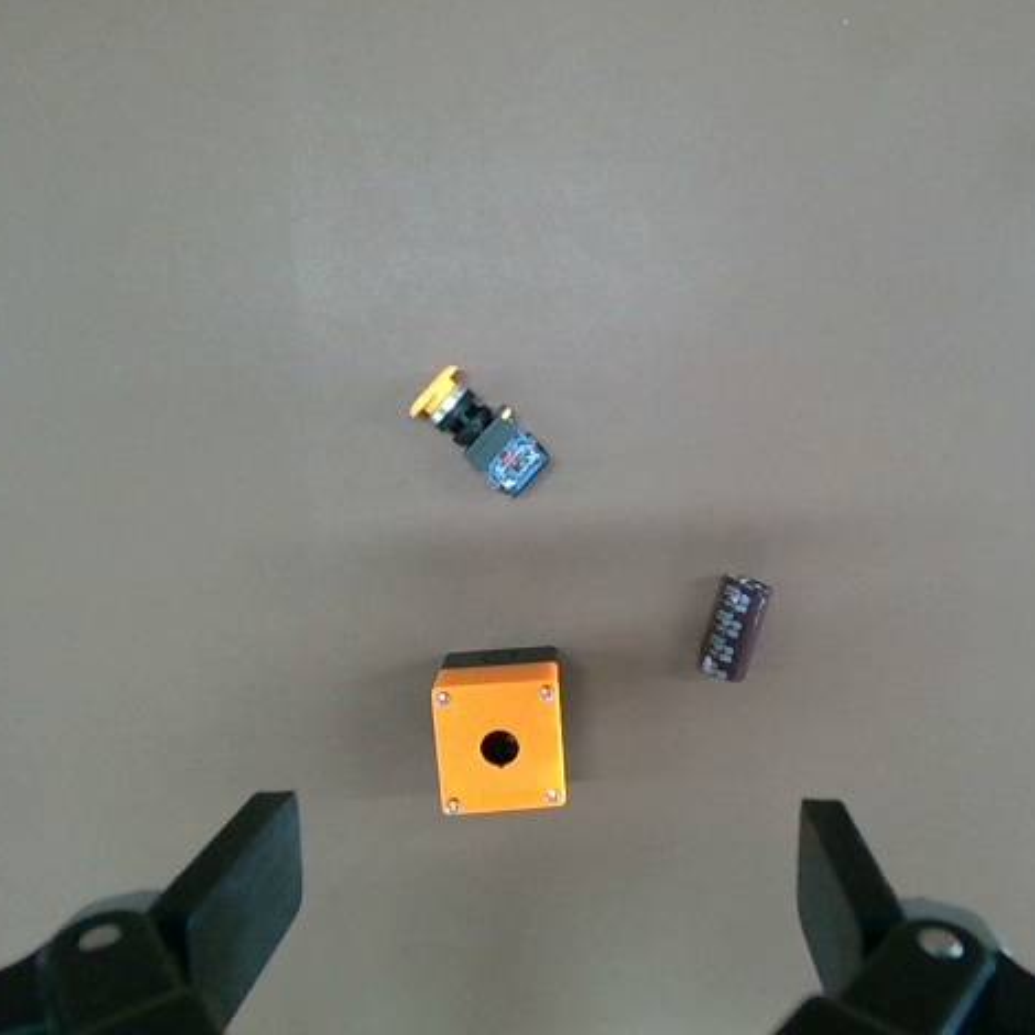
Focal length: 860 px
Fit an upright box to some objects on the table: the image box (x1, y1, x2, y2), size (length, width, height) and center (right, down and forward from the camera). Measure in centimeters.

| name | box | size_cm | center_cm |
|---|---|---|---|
| yellow push button switch | [432, 647, 566, 815] | [8.2, 7.2, 6.2] | [-0.9, 12.3, 52.0] |
| black cylindrical capacitor | [700, 575, 773, 683] | [6.3, 2.9, 2.7] | [13.4, 6.7, 52.2] |

